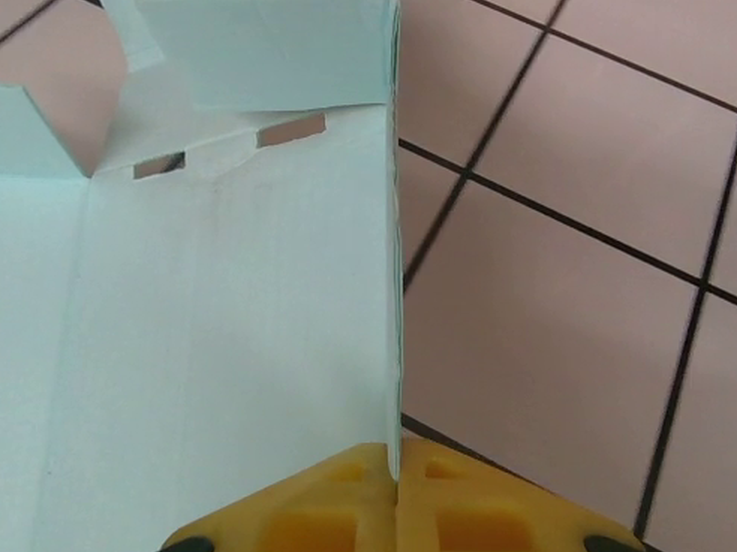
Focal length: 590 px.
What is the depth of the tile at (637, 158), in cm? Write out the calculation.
Physical size: about 9.4 cm
Endpoints: (514, 102), (720, 196)
Size in pixels = sqrt((720 - 514)^2 + (196 - 102)^2) = 226 px
Distance from the camera = focal length * physical size / size in pixels = 590 * 9.4 / 226 = 24.5 cm
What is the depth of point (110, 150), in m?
0.174
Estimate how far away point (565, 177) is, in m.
0.242
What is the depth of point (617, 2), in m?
0.299
